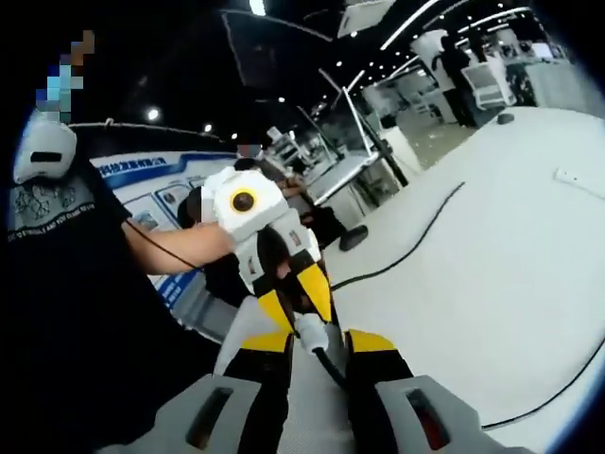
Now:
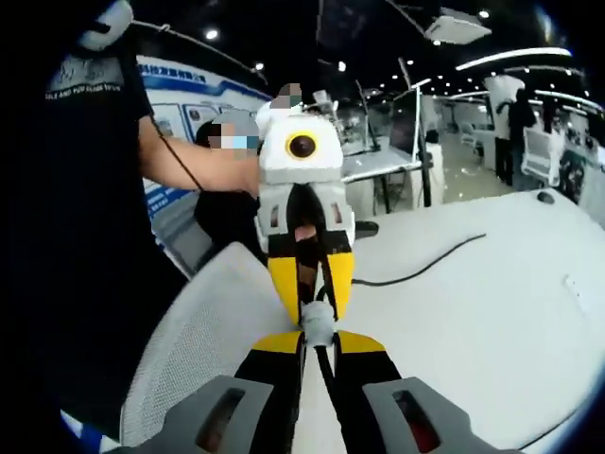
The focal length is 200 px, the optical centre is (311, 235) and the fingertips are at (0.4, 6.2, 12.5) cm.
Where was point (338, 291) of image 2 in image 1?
[316, 299]
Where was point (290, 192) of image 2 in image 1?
[257, 240]
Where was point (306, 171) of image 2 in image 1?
[257, 218]
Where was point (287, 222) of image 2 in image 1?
[262, 265]
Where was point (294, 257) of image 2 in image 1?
[274, 289]
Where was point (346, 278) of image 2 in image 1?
[318, 286]
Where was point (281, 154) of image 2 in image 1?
[232, 215]
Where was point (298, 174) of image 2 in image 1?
[253, 223]
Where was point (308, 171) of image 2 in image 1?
[258, 217]
